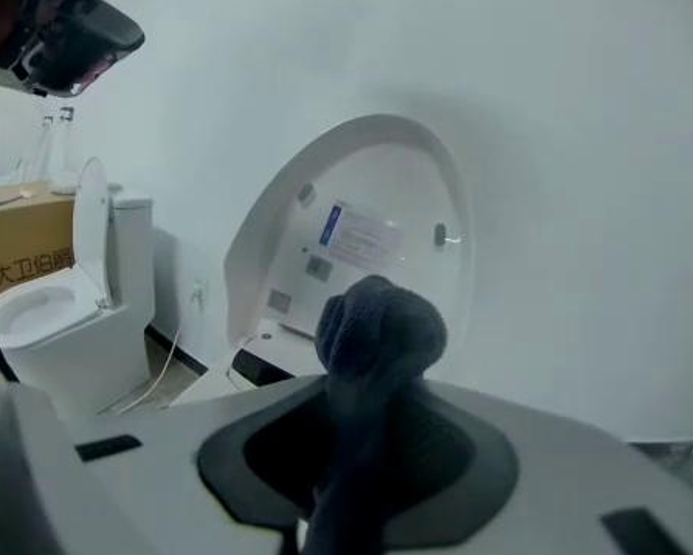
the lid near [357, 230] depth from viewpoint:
41.5 cm
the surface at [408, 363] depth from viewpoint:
9.4 cm
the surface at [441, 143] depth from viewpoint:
32.5 cm
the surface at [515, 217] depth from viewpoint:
37.2 cm
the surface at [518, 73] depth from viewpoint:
29.2 cm
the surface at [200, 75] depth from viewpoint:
49.2 cm
